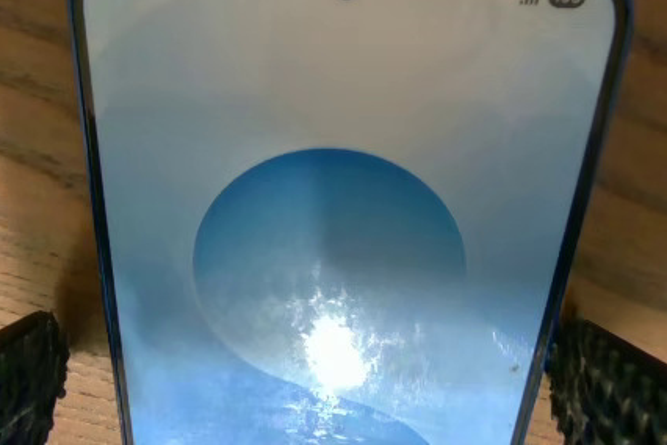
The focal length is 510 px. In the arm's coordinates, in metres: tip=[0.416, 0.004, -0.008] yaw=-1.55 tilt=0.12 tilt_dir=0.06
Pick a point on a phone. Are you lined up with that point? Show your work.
Phone: at (348, 93)
Where the gripper would land: (307, 343)
Gap right in the picture ≈ 0.006 m
Gap up in the picture ≈ 0.049 m
Picture right, in the arm's axes = (cos(yaw), sin(yaw)) = (cos(-1.55), sin(-1.55)) = (0.021, -1.000)
Picture up, in the arm's axes = (-sin(yaw), cos(yaw)) = (1.000, 0.021)
Move = gap right × picture right + gap up × picture up = 0.006 × (0.021, -1.000) + 0.049 × (1.000, 0.021) = (0.049, -0.005) m
New position = tip + move = (0.416, 0.004) + (0.049, -0.005) = (0.465, -0.001) m
Distance to move = √(0.049² + (-0.005)²) = 0.049 m
Lined up (within 0.02 m)? 0.049 ≥ 0.02, so no
